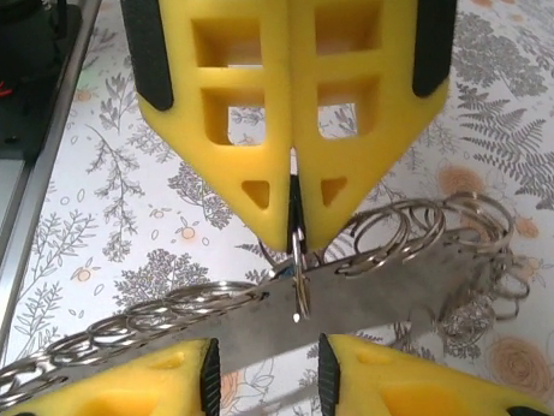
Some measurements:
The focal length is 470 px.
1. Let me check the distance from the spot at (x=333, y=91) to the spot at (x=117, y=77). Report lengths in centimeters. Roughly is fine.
37 centimeters
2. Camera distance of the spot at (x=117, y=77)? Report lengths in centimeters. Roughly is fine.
41 centimeters
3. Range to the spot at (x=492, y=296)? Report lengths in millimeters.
328 millimeters
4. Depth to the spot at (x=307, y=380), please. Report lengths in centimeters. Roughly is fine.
28 centimeters
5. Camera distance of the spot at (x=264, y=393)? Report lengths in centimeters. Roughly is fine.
27 centimeters
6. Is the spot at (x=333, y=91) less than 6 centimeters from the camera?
No
